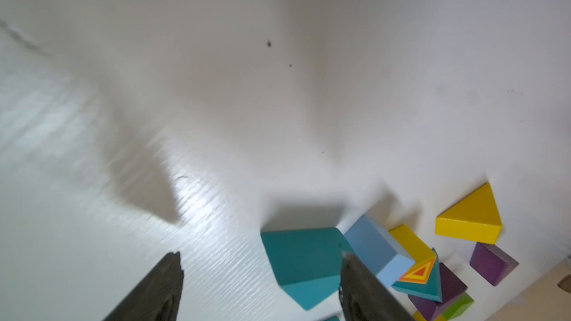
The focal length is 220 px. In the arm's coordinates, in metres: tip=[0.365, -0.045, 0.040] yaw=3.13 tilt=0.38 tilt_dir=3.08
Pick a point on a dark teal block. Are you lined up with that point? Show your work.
Dark teal block: pixel (305, 253)
Spot straight below the gripper: (242, 217)
Gap right in the image: about 0.030 m
Gap up in the image: about -0.022 m
Image right, in the arm's axes = (cos(yaw), sin(yaw)) = (cos(3.13), sin(3.13)) = (-1.000, 0.012)
Image up, in the arm's axes = (-sin(yaw), cos(yaw)) = (-0.012, -1.000)
Move = gap right * image right + gap up * image up = 0.030 * (-1.000, 0.012) + (-0.022) * (-0.012, -1.000) = (-0.030, 0.022) m
Goal = tip + move = (0.365, -0.045) + (-0.030, 0.022) = (0.335, -0.023) m
Distance to move = sqrt((-0.030)^2 + 0.022^2) = 0.037 m
Lined up (within 0.02 m)? 0.037 >= 0.02, so no
